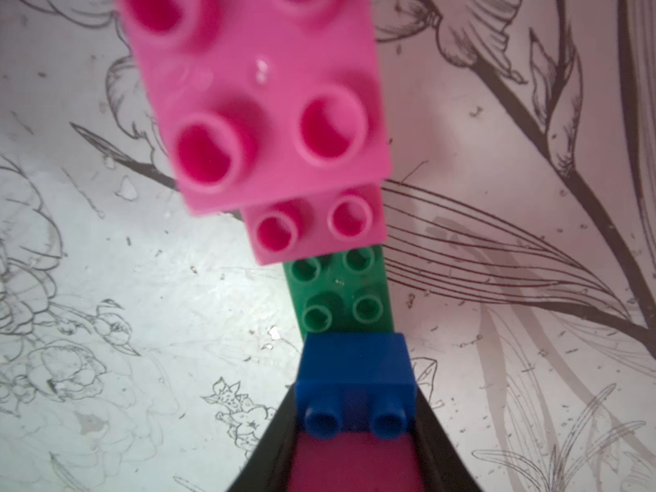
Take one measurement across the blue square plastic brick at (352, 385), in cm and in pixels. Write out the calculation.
Real size ≈ 3.1 cm
Endpoints: (294, 385), (416, 385)
Apparent size = 416 - 294 = 122 px
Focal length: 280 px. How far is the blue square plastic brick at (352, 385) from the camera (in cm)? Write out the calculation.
Distance from the camera = focal length × real size / apparent size = 280 × 3.1 / 122 = 7.1 cm
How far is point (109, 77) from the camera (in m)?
0.088
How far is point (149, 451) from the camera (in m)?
0.130
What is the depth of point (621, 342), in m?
0.122
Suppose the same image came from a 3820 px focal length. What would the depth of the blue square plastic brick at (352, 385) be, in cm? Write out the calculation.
Distance from the camera = focal length × real size / apparent size = 3820 × 3.1 / 122 = 97.1 cm
